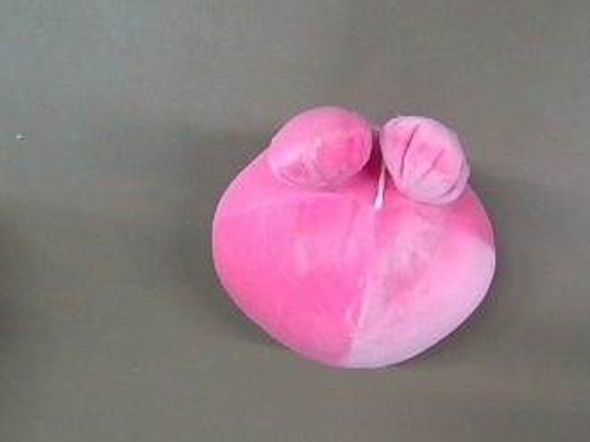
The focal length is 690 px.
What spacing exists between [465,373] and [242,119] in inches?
10.40

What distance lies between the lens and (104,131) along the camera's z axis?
1.795 ft

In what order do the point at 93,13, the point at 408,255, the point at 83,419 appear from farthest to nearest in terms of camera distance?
the point at 83,419 → the point at 93,13 → the point at 408,255

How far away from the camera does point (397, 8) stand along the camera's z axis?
516 millimetres

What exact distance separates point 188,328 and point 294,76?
0.21 m

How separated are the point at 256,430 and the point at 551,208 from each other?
294mm

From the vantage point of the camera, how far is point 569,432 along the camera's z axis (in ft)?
1.75

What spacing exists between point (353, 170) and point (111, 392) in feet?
1.00

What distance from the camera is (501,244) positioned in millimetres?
525

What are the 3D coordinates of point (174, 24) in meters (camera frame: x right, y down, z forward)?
(-0.086, -0.144, 0.534)

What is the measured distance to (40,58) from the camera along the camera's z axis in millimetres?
546

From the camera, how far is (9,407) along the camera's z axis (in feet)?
1.90

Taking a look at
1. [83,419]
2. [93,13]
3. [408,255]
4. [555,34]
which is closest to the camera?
[408,255]

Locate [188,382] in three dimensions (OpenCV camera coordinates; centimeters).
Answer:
(-8.2, 12.8, 56.2)

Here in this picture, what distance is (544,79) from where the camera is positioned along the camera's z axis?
20.05 inches

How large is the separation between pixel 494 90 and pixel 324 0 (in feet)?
0.47

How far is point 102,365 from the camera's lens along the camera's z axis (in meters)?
0.57

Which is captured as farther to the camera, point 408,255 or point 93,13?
point 93,13

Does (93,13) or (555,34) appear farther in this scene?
(93,13)

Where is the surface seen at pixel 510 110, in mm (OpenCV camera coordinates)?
(165, -85, 514)

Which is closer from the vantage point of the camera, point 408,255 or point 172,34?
point 408,255

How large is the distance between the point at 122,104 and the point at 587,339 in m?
0.40

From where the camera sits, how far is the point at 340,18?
52.1 centimetres
